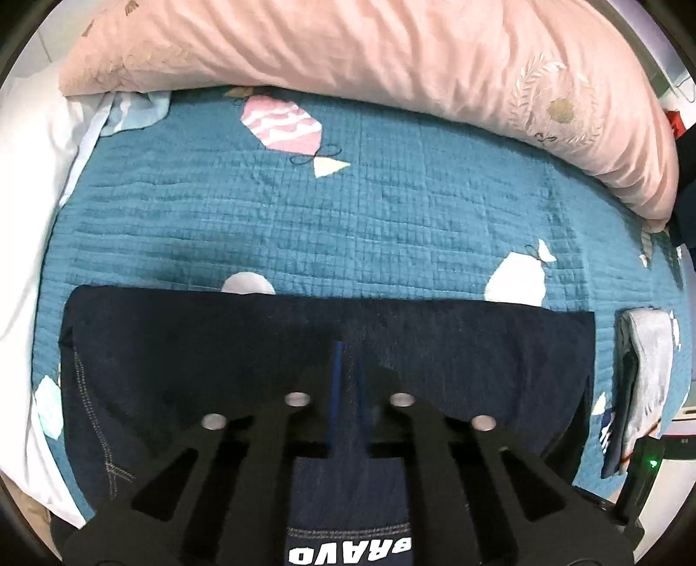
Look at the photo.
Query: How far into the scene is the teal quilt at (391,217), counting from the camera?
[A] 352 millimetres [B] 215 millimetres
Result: B
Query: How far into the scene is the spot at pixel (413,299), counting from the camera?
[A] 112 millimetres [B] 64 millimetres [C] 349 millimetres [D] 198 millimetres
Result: D
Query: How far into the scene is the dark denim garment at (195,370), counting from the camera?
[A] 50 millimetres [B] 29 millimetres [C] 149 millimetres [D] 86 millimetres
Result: C
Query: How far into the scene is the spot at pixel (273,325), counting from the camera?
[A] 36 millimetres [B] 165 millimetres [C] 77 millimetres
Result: B
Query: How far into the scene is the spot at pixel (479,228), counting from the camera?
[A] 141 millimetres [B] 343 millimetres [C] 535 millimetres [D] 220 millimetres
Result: D
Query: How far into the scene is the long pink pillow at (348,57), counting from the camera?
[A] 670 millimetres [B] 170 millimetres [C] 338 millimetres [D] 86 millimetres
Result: B
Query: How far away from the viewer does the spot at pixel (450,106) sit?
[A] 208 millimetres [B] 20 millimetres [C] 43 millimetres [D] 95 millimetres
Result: A
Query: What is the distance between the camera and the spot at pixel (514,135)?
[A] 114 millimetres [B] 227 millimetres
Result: B
